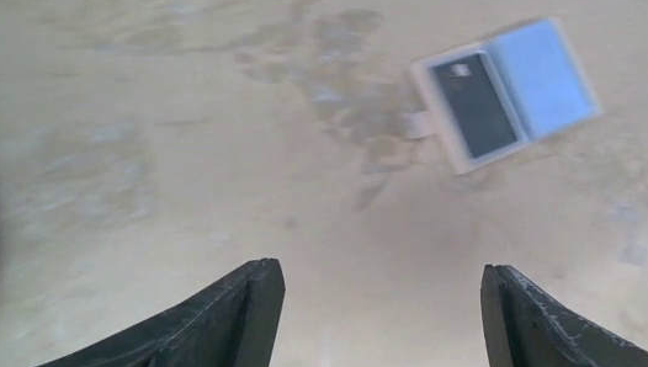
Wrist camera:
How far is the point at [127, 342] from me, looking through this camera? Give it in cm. It's 9.2 centimeters away.
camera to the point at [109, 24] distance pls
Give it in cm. Roughly 43.1 centimeters.
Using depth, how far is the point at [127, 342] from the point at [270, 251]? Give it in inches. Looks like 12.5 inches.
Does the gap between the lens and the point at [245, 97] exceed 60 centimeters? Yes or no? no
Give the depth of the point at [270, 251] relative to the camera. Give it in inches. Looks like 16.1 inches.
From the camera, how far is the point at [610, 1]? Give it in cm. Depth: 49.1 centimeters.
